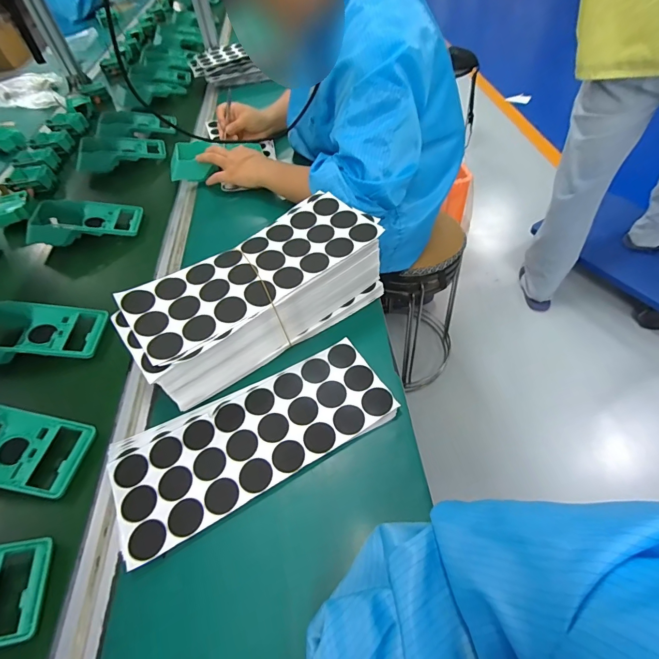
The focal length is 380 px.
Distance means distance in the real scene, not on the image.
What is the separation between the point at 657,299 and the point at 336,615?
1.505 m

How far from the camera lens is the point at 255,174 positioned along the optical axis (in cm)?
69.7

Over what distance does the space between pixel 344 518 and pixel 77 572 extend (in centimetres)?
25.6

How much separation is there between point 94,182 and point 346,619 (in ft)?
3.290

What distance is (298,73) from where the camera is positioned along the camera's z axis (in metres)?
0.681

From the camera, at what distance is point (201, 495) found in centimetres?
38.4

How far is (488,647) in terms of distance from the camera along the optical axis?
231 millimetres

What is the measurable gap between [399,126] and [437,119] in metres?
0.129

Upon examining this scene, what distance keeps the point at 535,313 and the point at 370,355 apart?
4.021 feet

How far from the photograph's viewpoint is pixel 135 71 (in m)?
1.156

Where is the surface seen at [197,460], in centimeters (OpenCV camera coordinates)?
(-14.1, 14.0, 40.8)

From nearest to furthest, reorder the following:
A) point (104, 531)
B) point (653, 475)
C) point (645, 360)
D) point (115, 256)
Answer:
point (104, 531) < point (115, 256) < point (653, 475) < point (645, 360)

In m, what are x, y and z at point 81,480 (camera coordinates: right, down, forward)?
(-0.274, 0.166, 0.421)

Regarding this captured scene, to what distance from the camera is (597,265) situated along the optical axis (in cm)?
137.7

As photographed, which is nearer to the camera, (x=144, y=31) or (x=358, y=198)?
(x=358, y=198)

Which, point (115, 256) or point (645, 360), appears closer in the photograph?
point (115, 256)

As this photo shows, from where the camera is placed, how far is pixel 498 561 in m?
0.226

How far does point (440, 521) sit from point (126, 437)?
0.354 meters

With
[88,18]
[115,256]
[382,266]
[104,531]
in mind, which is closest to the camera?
[104,531]

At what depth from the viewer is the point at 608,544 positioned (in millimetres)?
187

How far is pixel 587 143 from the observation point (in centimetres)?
104.5

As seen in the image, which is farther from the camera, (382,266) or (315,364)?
(382,266)

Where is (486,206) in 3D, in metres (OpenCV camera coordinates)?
(0.919, -0.716, 2.231)
